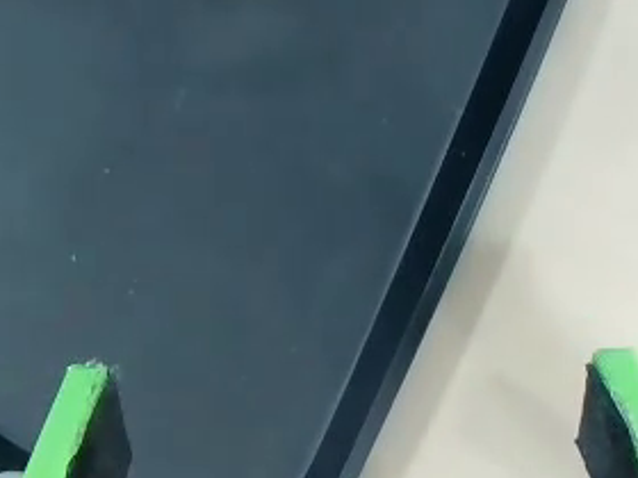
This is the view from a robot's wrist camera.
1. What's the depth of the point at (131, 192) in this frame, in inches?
9.5 inches
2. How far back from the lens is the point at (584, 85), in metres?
0.214 metres
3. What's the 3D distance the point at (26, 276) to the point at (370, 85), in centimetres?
12.4 centimetres
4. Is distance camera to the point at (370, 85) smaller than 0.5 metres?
Yes
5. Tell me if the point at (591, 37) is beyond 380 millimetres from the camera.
No
